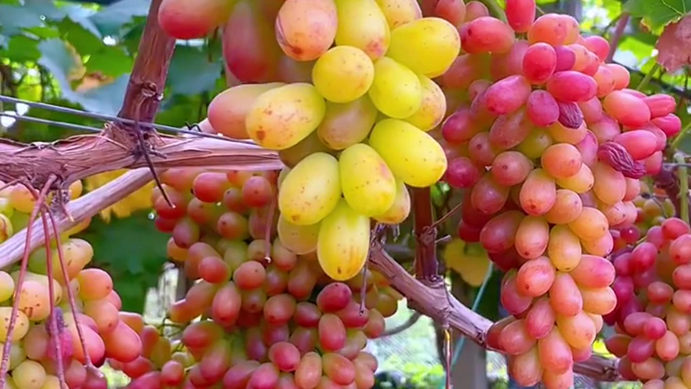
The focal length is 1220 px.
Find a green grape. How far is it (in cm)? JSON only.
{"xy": [409, 152], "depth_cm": 45.4}
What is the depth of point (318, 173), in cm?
45.1
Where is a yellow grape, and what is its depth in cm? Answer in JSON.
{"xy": [285, 115], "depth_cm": 44.2}
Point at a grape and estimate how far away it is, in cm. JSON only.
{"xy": [343, 242], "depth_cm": 44.9}
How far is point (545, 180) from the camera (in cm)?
61.0
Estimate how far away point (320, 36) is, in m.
0.435
